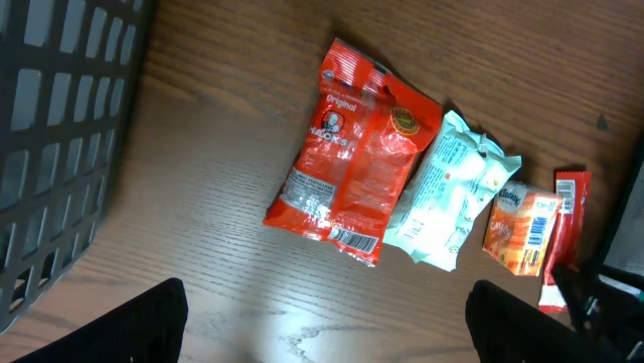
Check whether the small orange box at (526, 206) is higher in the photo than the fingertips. Yes.
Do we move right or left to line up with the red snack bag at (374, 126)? Right for the red snack bag at (374, 126).
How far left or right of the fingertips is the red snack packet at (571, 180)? Just about 24 centimetres to the right.
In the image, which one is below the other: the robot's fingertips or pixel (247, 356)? In the image, pixel (247, 356) is below the robot's fingertips.
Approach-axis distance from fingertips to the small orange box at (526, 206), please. About 16 centimetres along the axis.
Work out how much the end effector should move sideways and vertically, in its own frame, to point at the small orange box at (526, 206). Go 17 centimetres to the right and 6 centimetres down.
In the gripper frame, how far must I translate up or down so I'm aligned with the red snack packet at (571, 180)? Shift 7 centimetres down.
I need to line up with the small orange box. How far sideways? 17 centimetres to the right, more or less.
